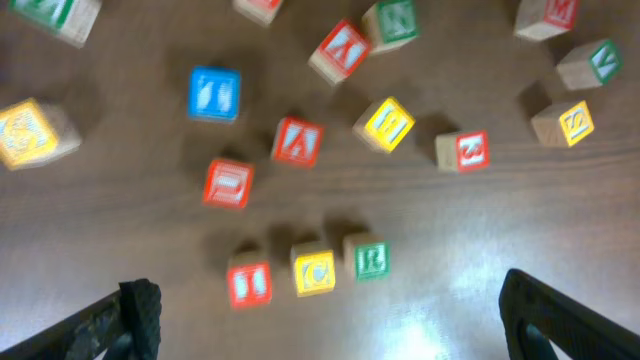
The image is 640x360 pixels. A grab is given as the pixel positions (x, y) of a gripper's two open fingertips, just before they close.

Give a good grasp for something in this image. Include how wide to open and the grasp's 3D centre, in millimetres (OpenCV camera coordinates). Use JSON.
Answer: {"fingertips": [[332, 218], [393, 277]], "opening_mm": 83, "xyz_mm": [39, 61, 288]}

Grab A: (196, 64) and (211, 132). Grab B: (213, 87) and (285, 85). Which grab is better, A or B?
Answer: A

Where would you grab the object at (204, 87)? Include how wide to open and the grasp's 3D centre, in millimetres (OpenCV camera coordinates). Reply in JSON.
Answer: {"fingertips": [[179, 94], [254, 100]], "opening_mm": 55, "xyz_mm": [-78, -62, 245]}

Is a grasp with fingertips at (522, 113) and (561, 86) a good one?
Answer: No

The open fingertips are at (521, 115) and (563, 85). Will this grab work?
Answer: No

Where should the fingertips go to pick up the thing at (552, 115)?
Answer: [[529, 129], [567, 101]]

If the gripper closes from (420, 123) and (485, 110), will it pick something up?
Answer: No

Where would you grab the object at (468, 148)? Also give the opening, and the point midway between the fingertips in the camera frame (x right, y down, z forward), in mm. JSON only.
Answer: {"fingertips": [[452, 184], [463, 116]], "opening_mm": 62, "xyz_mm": [125, -27, 295]}

